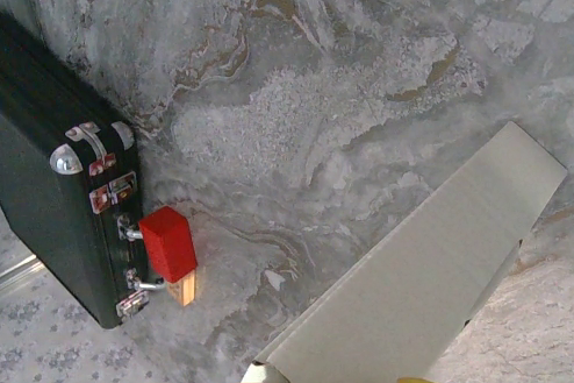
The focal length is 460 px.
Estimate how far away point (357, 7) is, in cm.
18.1
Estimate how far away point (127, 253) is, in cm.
44.8
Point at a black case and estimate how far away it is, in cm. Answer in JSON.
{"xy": [55, 149], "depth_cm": 32.0}
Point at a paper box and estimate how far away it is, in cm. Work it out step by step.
Location: (388, 318)
Endpoints: (340, 279), (440, 353)
Size in pixels = √((440 - 340)² + (353 - 279)²) = 124 px
Actual size ≈ 2.9 cm
Depth = focal length · actual size / size in pixels = 460 · 2.9 / 124 = 10.8 cm
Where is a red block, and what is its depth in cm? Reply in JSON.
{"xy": [166, 233], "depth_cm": 37.5}
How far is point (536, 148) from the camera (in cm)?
16.0
